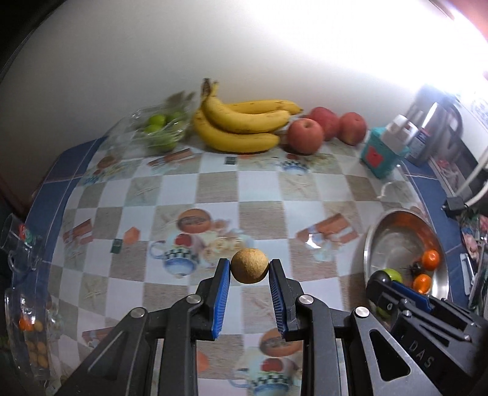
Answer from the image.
Operator: Depth of the teal-and-white box from the viewer, in inches? Return JSON.
Robot: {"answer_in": 11.0}
Operator: Wider than 2 inches? I mean the small round tan fruit. Return JSON.
Robot: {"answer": false}
Operator: At what distance from the camera does the small round tan fruit appear, in inches? Return JSON.
Robot: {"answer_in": 4.4}
